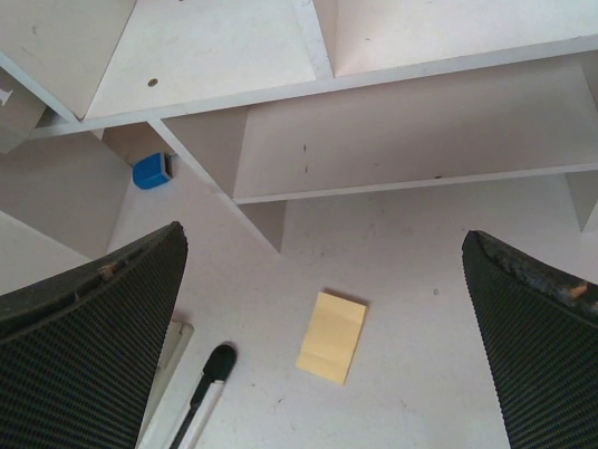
Please tell me the depth of the bookshelf @ (462,47) as seen from the camera.
(a) 4.0 centimeters
(b) 7.4 centimeters
(c) 25.0 centimeters
(d) 13.6 centimeters
Answer: (c) 25.0 centimeters
so is the bookshelf @ (462,47) left of the tool tip or what
(a) Yes
(b) No
Answer: (b) No
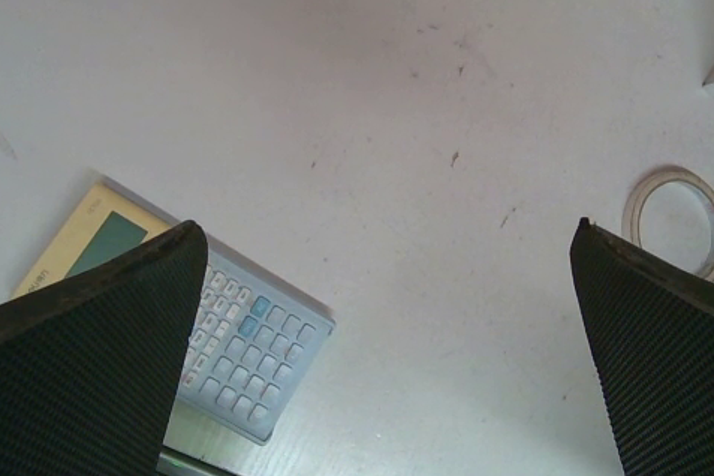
Please tell me the depth of the calculator @ (259,333) as seen from the camera.
(a) 34.6 centimeters
(b) 19.8 centimeters
Answer: (a) 34.6 centimeters
so is the calculator @ (259,333) left of the tool tip or what
(a) Yes
(b) No
Answer: (a) Yes
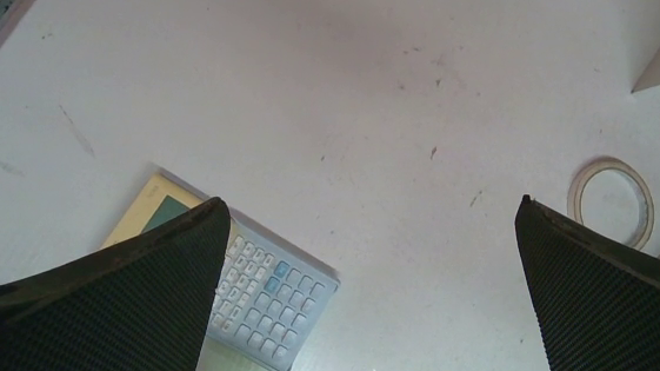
Please tell me the depth of the calculator as seen from the camera.
(a) 21.4 centimeters
(b) 34.7 centimeters
Answer: (b) 34.7 centimeters
so is the calculator left of the tool tip or what
(a) No
(b) Yes
Answer: (b) Yes
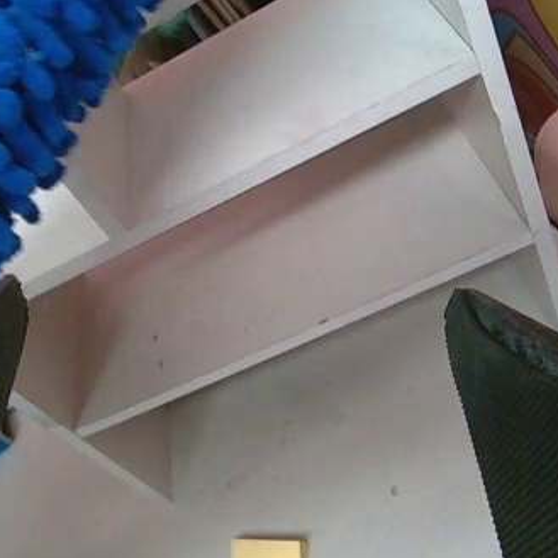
Please tell me the depth of the long blue fluffy microfiber duster as seen from the camera.
(a) 19.7 centimeters
(b) 2.8 centimeters
(c) 5.3 centimeters
(d) 10.3 centimeters
Answer: (a) 19.7 centimeters
so is the bookshelf @ (163,280) left of the tool tip or what
(a) Yes
(b) No
Answer: (a) Yes
